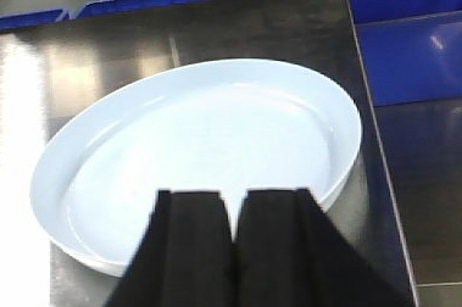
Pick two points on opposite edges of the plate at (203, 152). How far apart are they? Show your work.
Physical size ≈ 18.3 cm
Opposite edges: (33, 207), (354, 105)
Size in the image = √((354 - 33)² + (207 - 105)²) = 337 px
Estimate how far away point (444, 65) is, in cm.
106.2
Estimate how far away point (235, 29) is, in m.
0.51
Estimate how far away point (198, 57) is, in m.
0.47
